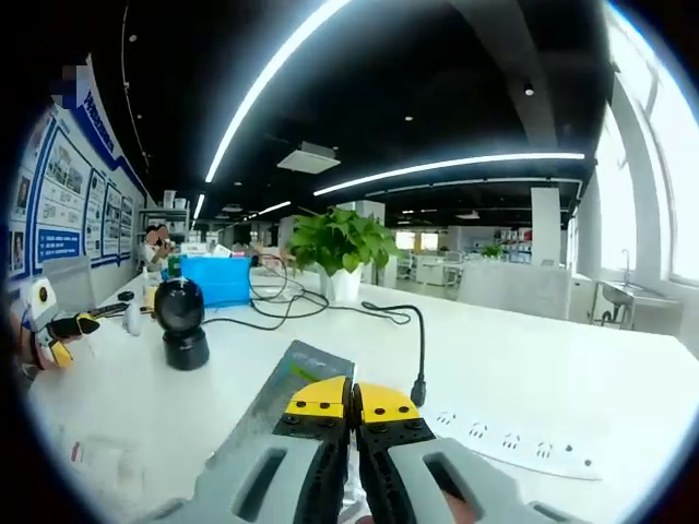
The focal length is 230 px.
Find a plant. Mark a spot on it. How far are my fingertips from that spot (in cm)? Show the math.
Where the fingertips would meet: pixel (382, 363), depth ~ 12.8 cm
Plant: pixel (339, 239), depth ~ 68.6 cm
Forward = object depth - fingertip depth = 68.6 - 12.8 = 55.8 cm
Right of the fingertips ~ -8.3 cm
Down from the fingertips ~ -14.4 cm
Distance = sqrt(forward**2 + right**2 + down**2) = sqrt(55.8**2 + (-8.3)**2 + (-14.4)**2) = 58.2 cm
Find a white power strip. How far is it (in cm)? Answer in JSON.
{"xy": [464, 430], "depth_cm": 18.5}
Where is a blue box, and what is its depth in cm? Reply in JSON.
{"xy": [222, 278], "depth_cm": 58.3}
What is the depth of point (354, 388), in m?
0.10
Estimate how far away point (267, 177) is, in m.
4.71
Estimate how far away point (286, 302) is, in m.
0.71
